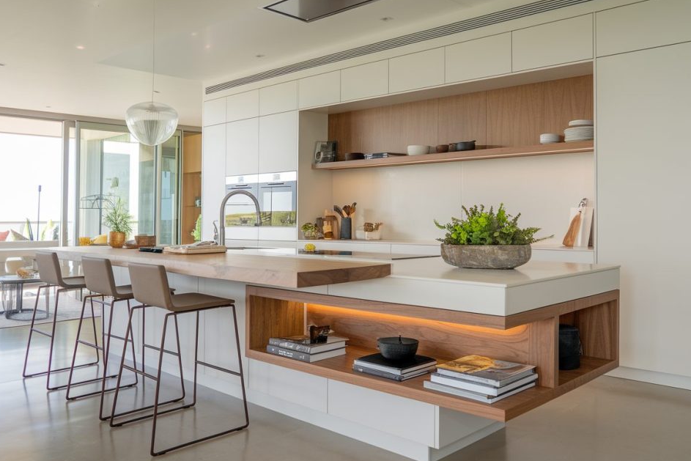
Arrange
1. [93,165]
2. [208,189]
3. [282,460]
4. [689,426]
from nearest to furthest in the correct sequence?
[282,460]
[689,426]
[208,189]
[93,165]

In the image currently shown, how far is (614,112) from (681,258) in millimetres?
1047

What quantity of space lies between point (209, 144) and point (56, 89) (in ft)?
7.73

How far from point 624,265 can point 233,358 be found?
2.60m

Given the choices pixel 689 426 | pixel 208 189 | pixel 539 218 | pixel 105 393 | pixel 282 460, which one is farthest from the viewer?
pixel 208 189

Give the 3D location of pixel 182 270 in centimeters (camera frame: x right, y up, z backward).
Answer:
(-82, -20, -291)

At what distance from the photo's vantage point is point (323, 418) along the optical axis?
9.69 ft

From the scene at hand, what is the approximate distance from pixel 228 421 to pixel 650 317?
272 centimetres

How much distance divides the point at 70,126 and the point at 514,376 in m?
8.94

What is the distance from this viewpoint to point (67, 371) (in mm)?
4088

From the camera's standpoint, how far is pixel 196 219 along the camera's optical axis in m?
10.3

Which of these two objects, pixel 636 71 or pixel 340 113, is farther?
pixel 340 113

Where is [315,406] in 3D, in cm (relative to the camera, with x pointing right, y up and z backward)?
(-15, -88, -292)

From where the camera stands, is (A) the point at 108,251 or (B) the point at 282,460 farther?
(A) the point at 108,251

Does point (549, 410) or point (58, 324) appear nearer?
point (549, 410)

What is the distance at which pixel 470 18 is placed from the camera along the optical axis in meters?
4.56

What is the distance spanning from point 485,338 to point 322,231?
146 inches

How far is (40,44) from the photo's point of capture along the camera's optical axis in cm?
579

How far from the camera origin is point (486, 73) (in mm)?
4468

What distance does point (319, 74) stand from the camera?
5.74 m

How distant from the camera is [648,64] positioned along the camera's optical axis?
3.74 metres

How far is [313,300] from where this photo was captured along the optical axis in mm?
2642

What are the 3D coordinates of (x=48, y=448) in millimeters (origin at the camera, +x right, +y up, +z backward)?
(-1367, -1002, -2687)
